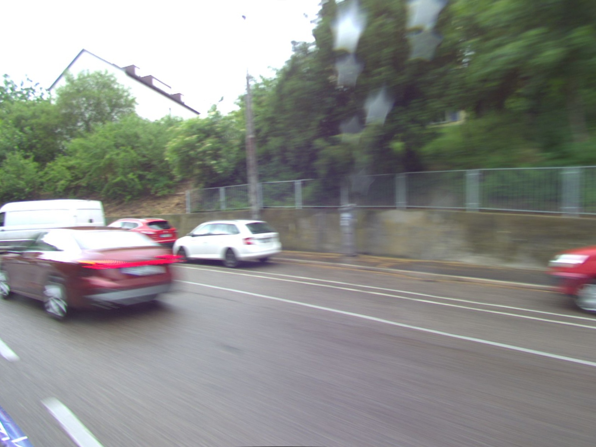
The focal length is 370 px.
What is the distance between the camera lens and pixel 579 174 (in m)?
9.15

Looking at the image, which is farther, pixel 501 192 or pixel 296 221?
pixel 296 221

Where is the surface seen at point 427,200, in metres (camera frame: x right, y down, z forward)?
(4.40, -0.76, 12.84)

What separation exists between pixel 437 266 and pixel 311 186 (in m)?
7.38

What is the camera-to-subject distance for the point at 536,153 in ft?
39.6

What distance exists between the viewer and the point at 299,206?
15551 millimetres

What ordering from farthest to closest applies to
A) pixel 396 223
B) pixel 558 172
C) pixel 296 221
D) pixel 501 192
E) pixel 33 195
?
pixel 33 195 → pixel 296 221 → pixel 396 223 → pixel 501 192 → pixel 558 172

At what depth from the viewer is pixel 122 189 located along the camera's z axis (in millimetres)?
23745

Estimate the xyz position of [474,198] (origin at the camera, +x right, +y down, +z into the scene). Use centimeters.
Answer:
(546, -75, 1172)

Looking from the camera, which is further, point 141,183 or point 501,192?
point 141,183

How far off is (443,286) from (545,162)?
259 inches

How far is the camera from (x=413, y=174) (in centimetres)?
1421

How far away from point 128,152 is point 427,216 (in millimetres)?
18263

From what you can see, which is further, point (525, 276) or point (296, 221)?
point (296, 221)

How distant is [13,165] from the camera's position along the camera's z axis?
23.7 m

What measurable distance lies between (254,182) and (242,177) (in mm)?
3098

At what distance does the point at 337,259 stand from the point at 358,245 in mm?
1481

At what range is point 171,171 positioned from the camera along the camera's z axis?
74.3 ft

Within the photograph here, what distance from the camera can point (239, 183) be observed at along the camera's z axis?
1915 centimetres

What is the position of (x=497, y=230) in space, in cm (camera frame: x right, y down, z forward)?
(537, 17, 1020)

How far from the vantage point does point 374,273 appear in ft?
32.8

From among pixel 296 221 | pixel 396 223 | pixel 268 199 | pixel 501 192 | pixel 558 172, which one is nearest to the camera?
pixel 558 172

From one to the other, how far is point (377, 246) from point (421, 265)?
233 cm
